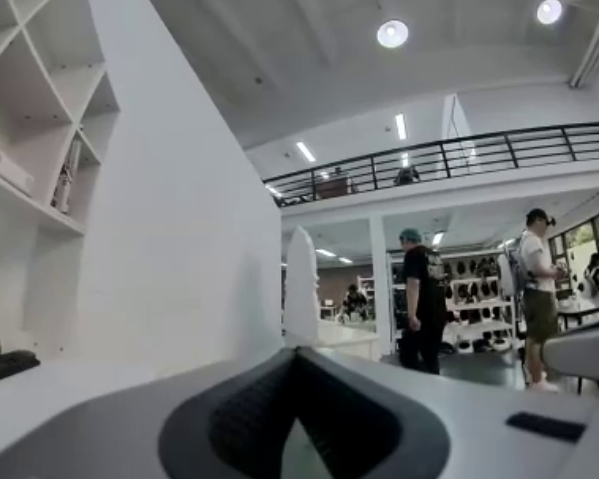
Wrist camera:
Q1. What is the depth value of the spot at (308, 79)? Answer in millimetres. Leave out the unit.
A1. 4680

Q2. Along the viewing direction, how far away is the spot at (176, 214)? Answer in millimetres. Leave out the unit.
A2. 1324

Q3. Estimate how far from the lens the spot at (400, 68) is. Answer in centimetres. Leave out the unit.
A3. 412.8

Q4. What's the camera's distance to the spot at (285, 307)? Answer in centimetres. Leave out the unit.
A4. 206.9

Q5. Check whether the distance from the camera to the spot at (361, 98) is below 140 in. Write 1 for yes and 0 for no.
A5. 0

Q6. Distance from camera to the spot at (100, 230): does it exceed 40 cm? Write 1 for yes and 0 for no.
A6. 1

